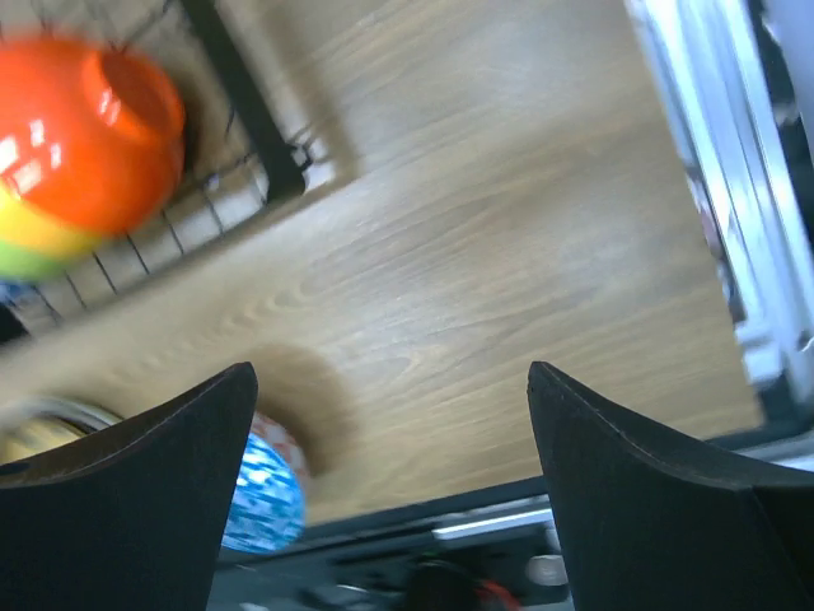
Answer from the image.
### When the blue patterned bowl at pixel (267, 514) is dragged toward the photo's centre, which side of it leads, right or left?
right

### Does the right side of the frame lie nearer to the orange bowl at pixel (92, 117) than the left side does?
no

